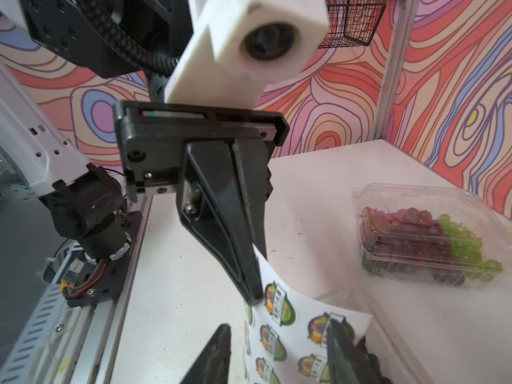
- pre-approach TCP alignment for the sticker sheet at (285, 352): Right: 0 inches; down: 1 inch
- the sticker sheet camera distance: 4 inches
